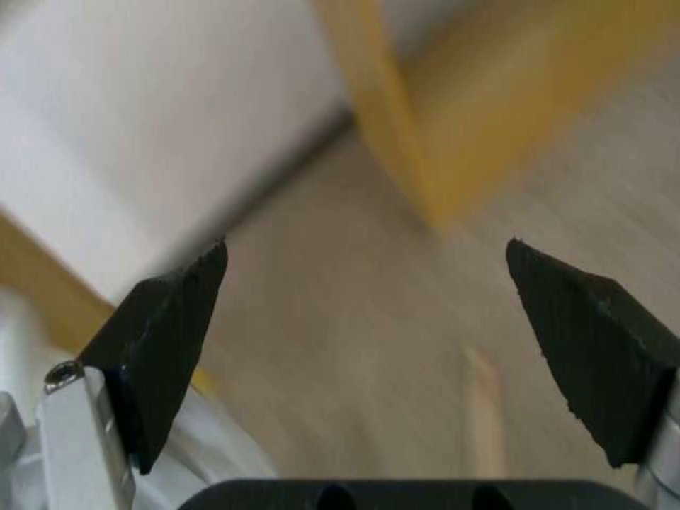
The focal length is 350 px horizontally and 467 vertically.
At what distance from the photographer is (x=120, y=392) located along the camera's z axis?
0.07m
